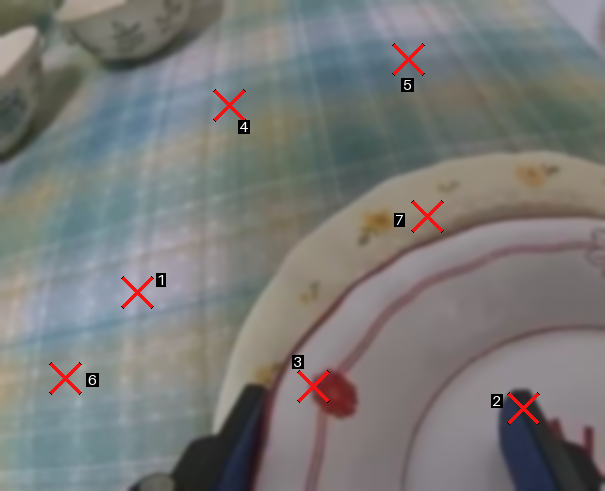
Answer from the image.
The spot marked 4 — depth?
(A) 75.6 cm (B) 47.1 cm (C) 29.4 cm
(C)

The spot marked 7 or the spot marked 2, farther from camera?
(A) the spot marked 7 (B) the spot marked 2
(A)

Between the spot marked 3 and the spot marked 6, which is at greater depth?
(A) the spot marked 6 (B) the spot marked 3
(A)

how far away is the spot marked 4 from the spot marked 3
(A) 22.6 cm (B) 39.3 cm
(A)

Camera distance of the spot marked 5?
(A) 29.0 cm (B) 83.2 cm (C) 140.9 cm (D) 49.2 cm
(A)

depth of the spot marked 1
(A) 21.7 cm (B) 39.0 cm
(A)

